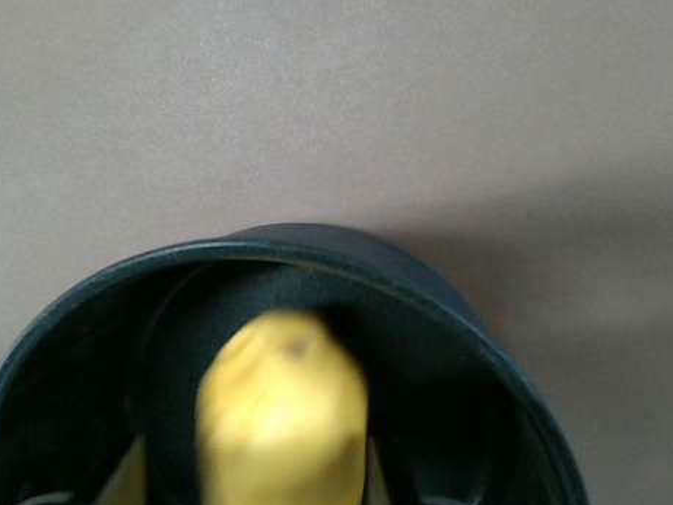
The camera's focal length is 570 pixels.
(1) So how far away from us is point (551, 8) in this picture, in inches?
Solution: around 8.0 in
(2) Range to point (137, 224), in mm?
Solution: around 232 mm
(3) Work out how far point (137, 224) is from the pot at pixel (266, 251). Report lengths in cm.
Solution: around 13.1 cm
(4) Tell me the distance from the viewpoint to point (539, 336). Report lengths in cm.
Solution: around 22.1 cm
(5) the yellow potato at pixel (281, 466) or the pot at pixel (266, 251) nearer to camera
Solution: the pot
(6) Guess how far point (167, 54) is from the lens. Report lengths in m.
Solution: around 0.220 m
